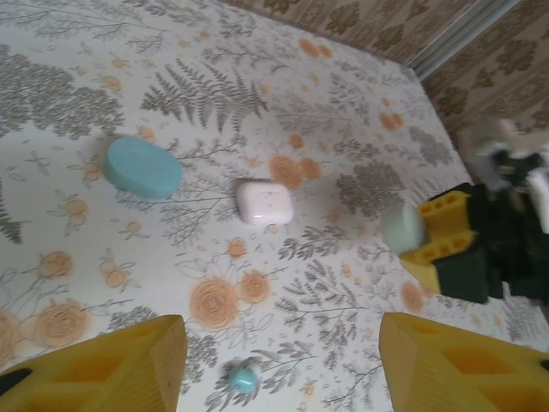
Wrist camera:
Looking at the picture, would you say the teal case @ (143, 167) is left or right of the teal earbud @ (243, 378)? left
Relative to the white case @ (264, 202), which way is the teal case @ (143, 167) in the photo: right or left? left
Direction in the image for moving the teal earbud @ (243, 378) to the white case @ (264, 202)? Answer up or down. up
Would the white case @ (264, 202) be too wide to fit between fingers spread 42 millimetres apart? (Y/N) Y
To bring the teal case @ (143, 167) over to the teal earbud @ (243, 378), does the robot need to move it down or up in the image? down
